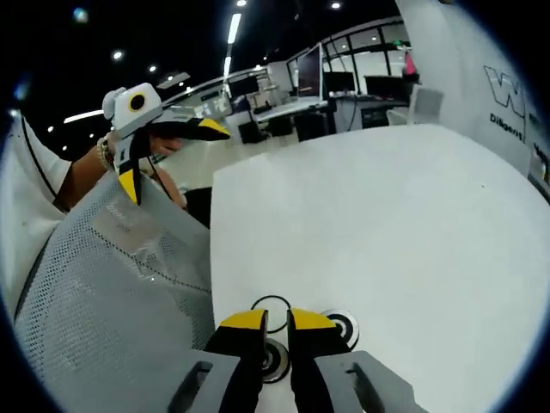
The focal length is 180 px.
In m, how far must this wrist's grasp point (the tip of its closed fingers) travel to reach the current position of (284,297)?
0.059

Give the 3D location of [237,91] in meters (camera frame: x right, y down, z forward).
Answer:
(-0.739, -2.350, 2.717)

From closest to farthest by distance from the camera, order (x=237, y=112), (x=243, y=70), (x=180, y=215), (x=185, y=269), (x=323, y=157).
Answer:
(x=185, y=269)
(x=180, y=215)
(x=323, y=157)
(x=237, y=112)
(x=243, y=70)

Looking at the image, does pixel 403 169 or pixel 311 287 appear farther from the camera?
pixel 403 169

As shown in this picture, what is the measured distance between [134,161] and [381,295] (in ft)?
1.050

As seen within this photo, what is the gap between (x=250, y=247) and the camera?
0.817ft

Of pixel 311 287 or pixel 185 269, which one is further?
pixel 185 269

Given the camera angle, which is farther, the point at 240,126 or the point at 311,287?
the point at 240,126

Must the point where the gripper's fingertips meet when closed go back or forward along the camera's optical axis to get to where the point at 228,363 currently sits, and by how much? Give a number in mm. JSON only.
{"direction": "back", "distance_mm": 73}

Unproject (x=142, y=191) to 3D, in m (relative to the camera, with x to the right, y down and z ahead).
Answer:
(-0.200, -0.040, 0.213)

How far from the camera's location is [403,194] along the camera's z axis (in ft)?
0.849

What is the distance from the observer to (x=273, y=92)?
132.67 inches

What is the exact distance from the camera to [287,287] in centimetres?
18.8

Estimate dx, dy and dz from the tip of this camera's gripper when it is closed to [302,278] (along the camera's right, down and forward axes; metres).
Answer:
(0.023, 0.005, 0.068)

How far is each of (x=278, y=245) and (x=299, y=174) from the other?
20.0cm

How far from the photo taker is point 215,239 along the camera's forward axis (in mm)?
279

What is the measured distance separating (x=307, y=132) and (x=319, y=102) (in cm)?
192.2

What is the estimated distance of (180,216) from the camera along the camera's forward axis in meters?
0.275

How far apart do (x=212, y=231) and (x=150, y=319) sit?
0.587 ft

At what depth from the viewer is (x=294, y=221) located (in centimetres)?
27.0

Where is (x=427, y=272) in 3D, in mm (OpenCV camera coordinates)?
(172, 62, 149)

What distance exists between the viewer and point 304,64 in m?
0.577

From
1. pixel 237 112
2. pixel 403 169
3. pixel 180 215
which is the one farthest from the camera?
pixel 237 112

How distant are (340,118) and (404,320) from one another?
2.031 metres

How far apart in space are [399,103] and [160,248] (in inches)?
91.68

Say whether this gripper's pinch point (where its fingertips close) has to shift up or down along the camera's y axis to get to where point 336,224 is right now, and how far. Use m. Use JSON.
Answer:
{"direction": "up", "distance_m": 0.054}

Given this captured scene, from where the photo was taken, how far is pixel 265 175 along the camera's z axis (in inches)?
16.36
